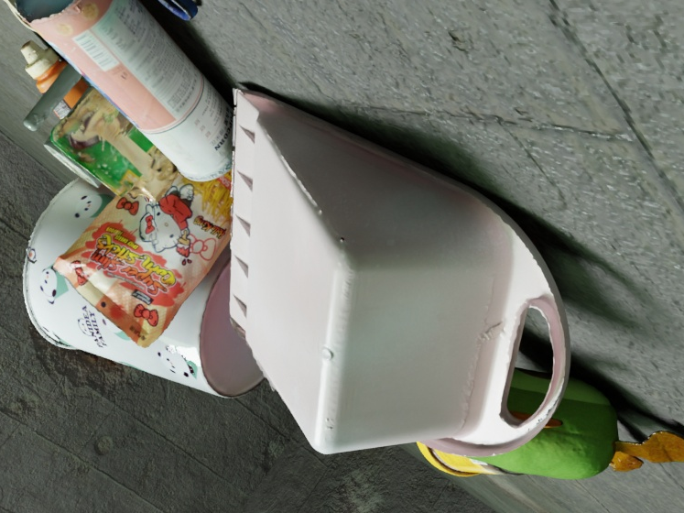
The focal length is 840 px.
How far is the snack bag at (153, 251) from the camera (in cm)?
83.2
